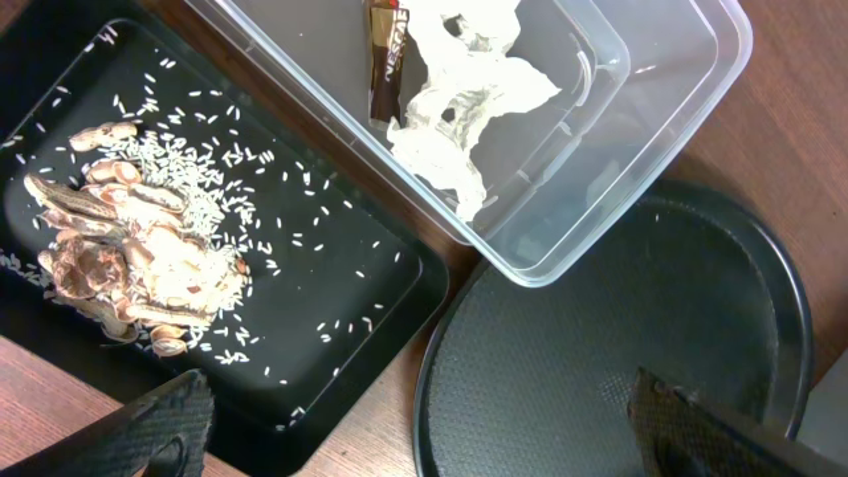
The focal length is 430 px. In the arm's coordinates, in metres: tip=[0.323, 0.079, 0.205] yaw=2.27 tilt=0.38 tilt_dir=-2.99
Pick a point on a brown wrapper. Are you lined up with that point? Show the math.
Brown wrapper: at (392, 48)
Going straight down, the gripper lands at: (362, 247)
Gap right in the picture ≈ 0.016 m
Gap up in the picture ≈ 0.123 m
Picture right, in the arm's axes = (cos(yaw), sin(yaw)) = (cos(2.27), sin(2.27)) = (-0.644, 0.765)
Picture up, in the arm's axes = (-sin(yaw), cos(yaw)) = (-0.765, -0.644)
Move = gap right × picture right + gap up × picture up = 0.016 × (-0.644, 0.765) + 0.123 × (-0.765, -0.644) = (-0.104, -0.067) m
New position = tip + move = (0.323, 0.079) + (-0.104, -0.067) = (0.219, 0.012) m
Length of the move = √((-0.104)² + (-0.067)²) = 0.124 m
Lined up (within 0.02 m)? 0.124 ≥ 0.02, so no
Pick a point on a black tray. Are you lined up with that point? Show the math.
Black tray: at (316, 293)
Going straight down, the gripper lands at: (362, 247)
Gap right in the picture ≈ -0.033 m
Gap up in the picture ≈ -0.032 m
Picture right, in the arm's axes = (cos(yaw), sin(yaw)) = (cos(2.27), sin(2.27)) = (-0.644, 0.765)
Picture up, in the arm's axes = (-sin(yaw), cos(yaw)) = (-0.765, -0.644)
Move = gap right × picture right + gap up × picture up = -0.033 × (-0.644, 0.765) + (-0.032) × (-0.765, -0.644) = (0.046, -0.005) m
New position = tip + move = (0.323, 0.079) + (0.046, -0.005) = (0.369, 0.074) m
Length of the move = √(0.046² + (-0.005)²) = 0.046 m
Lined up (within 0.02 m)? 0.046 ≥ 0.02, so no
